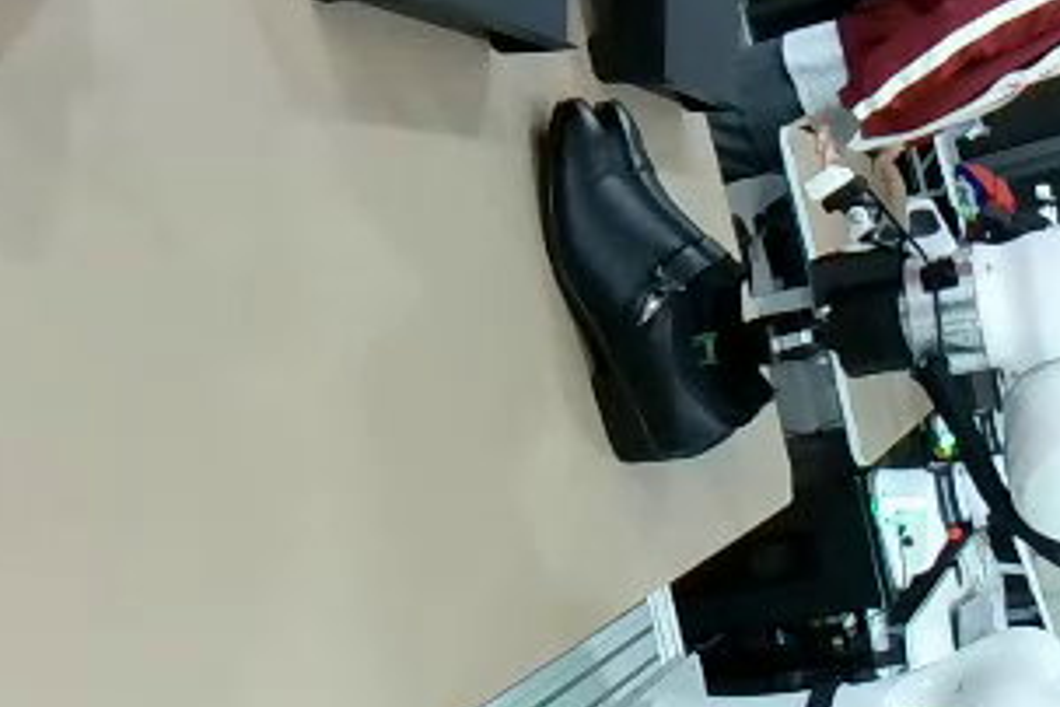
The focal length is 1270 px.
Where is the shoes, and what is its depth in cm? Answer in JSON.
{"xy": [648, 278], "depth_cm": 88.1}
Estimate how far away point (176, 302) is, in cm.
53.7
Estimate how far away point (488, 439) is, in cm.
75.3
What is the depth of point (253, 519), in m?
0.553
